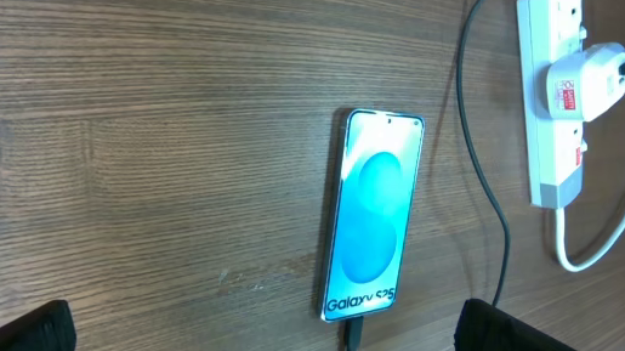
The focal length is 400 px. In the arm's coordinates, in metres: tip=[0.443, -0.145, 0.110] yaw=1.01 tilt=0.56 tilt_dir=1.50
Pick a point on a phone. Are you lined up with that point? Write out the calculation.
Phone: at (379, 158)
Where the gripper would land: (148, 204)
Gap right in the picture ≈ 0.150 m
Gap up in the picture ≈ 0.015 m
Picture right, in the arm's axes = (cos(yaw), sin(yaw)) = (cos(1.01), sin(1.01)) = (0.532, 0.847)
Picture up, in the arm's axes = (-sin(yaw), cos(yaw)) = (-0.847, 0.532)
Move = gap right · picture right + gap up · picture up = 0.150 · (0.532, 0.847) + 0.015 · (-0.847, 0.532) = (0.067, 0.135) m
Goal = tip + move = (0.443, -0.145) + (0.067, 0.135) = (0.510, -0.010) m
Length of the move = √(0.067² + 0.135²) = 0.151 m
Lined up (within 0.02 m)? 0.151 ≥ 0.02, so no
